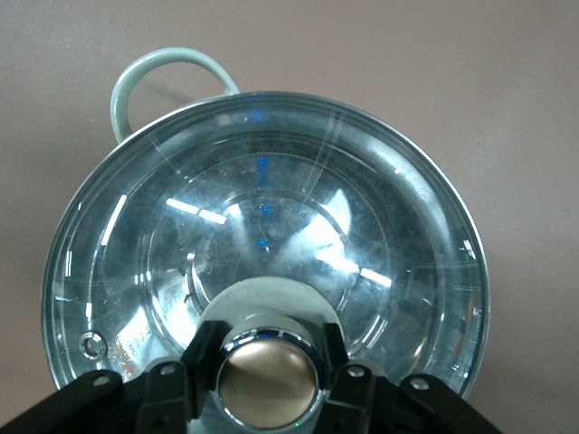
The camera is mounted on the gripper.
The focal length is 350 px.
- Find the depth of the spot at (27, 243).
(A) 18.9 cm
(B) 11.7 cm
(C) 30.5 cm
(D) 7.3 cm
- C
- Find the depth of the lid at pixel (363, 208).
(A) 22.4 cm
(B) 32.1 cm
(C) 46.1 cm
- A
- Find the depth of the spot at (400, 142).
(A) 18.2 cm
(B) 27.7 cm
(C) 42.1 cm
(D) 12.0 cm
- A
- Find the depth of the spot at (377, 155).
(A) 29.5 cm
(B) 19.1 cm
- B
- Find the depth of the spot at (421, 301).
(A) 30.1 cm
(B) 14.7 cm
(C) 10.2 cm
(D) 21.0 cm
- D
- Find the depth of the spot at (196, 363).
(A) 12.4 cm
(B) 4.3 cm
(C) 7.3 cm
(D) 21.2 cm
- A
